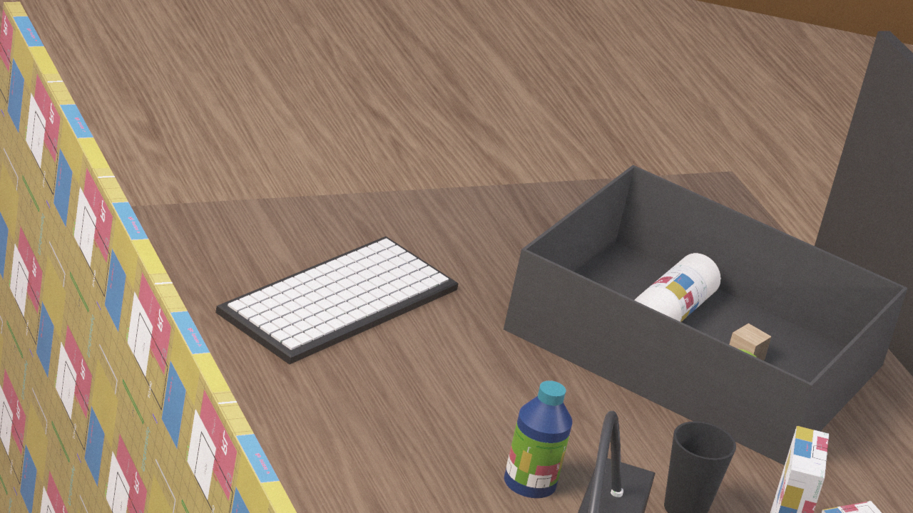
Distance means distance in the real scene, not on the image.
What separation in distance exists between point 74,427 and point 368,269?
1.619 feet

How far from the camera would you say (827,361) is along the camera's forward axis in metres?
3.363

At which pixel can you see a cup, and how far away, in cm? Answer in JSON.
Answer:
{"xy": [697, 466], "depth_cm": 297.0}

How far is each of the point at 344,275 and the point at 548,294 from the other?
0.263 metres

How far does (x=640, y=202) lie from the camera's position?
136.94 inches

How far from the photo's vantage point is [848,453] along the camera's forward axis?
3200 mm

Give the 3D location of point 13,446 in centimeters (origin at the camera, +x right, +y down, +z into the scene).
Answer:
(-54.6, 23.5, 325.2)

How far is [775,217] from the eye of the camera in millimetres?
5254

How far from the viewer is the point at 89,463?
2.956 m

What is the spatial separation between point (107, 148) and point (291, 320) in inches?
74.75

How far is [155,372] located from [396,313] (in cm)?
60.3

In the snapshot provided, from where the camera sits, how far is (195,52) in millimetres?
5404

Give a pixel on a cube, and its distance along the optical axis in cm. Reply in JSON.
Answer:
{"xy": [751, 340], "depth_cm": 330.4}

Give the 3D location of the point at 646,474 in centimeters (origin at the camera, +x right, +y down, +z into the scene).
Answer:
(20.6, 23.7, 285.6)

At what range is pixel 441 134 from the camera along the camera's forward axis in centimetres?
529.7

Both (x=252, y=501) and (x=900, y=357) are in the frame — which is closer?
(x=252, y=501)

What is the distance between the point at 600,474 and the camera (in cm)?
263.0

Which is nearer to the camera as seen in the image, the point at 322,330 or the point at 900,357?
the point at 322,330
